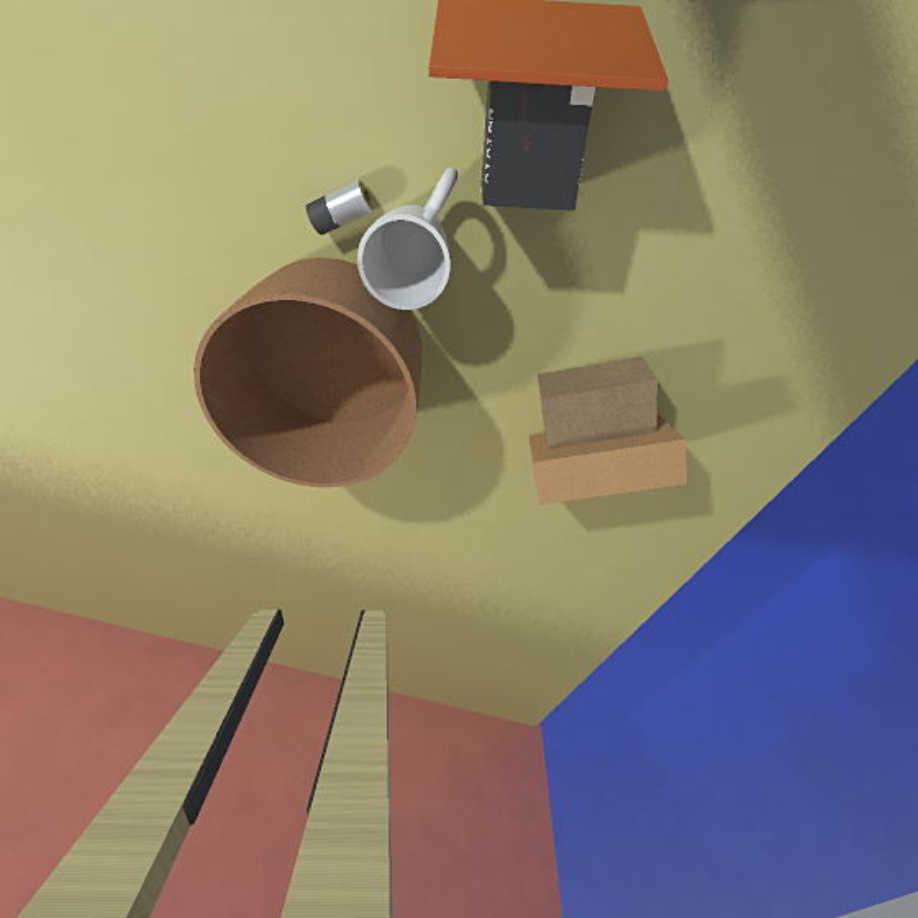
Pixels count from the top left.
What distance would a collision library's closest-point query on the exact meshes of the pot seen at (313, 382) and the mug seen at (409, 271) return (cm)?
0.6 cm
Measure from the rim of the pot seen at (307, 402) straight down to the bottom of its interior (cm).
10.2 cm
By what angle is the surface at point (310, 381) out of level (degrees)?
0°
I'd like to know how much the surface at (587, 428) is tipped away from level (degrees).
0°
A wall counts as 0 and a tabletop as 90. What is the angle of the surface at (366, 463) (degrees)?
1°
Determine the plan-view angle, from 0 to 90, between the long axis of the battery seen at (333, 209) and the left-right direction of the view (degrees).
22°
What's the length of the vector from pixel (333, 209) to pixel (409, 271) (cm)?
8.0 cm
